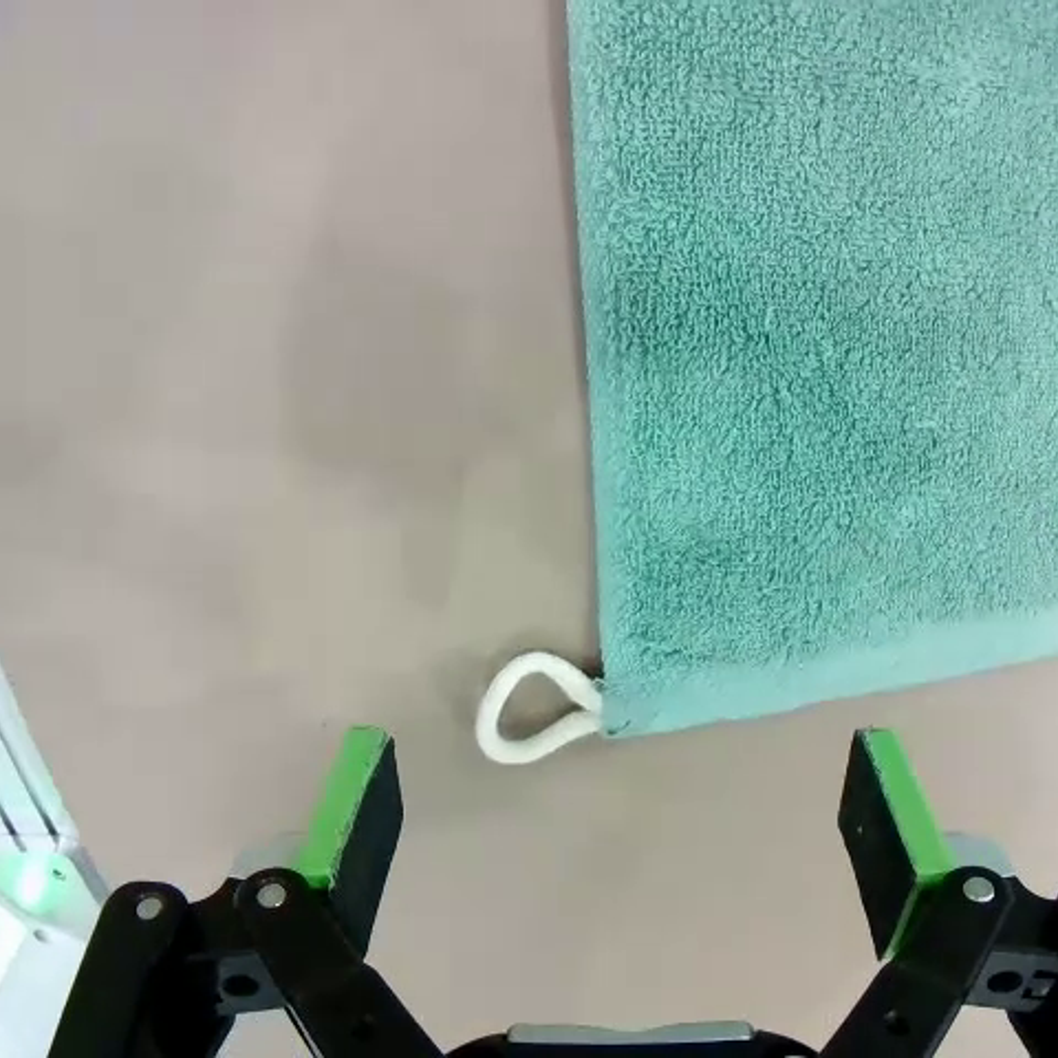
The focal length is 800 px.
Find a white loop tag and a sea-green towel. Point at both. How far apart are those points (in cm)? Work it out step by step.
White loop tag: at (505, 750), depth ≈ 18.4 cm
Sea-green towel: at (940, 265), depth ≈ 15.6 cm
Difference in the image plane ≈ 14.6 cm
Depth difference = 18.4 - 15.6 = 2.8 cm
Straight-line distance = √(difference in the image plane² + depth difference²) = √(14.6² + 2.8²) = 14.9 cm
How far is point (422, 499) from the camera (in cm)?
16.1
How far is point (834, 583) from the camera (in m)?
0.183
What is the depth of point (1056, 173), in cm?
15.1
